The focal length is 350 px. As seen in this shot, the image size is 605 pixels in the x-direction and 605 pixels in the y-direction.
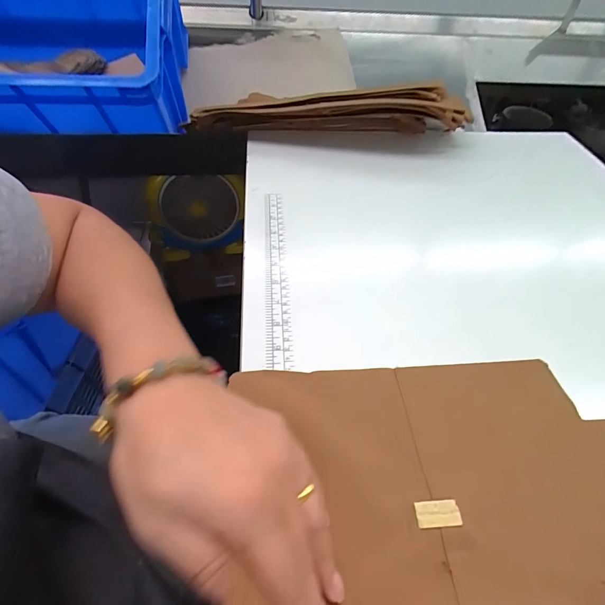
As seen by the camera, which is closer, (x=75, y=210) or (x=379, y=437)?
(x=379, y=437)

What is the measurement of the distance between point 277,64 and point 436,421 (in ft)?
2.455

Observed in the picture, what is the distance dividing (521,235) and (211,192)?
2.015ft

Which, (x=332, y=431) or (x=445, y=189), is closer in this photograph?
(x=332, y=431)

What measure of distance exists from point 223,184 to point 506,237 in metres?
0.574

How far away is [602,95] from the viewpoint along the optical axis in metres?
0.798

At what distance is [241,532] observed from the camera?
5.85 inches

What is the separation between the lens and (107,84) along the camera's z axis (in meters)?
0.452

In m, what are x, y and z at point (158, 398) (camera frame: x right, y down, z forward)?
(-0.075, 0.050, 0.180)

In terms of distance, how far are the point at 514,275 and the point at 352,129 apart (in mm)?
359

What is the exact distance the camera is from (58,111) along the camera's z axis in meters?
0.486

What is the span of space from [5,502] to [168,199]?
686 mm

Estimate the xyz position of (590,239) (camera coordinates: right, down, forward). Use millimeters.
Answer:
(445, -97, 535)

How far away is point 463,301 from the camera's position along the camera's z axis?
0.625 meters

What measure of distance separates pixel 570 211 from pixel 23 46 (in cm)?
102.7

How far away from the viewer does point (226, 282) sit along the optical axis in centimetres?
90.8

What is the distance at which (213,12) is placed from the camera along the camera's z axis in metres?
0.701

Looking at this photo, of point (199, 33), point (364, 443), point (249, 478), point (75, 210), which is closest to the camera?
point (249, 478)

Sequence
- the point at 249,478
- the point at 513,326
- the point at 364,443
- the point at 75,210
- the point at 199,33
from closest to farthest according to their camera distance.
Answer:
1. the point at 249,478
2. the point at 364,443
3. the point at 75,210
4. the point at 513,326
5. the point at 199,33

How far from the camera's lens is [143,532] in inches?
5.85

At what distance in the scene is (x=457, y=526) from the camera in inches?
8.49

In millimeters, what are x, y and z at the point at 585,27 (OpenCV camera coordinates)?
(655, -637, 804)

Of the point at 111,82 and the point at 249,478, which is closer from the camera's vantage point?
the point at 249,478
